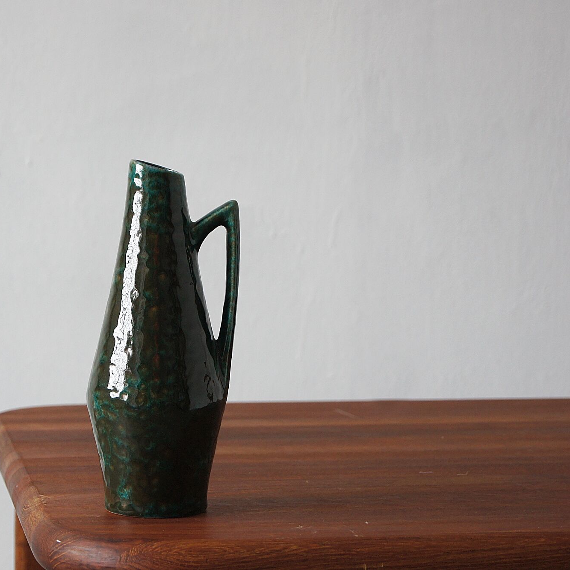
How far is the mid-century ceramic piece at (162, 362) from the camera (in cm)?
122.4
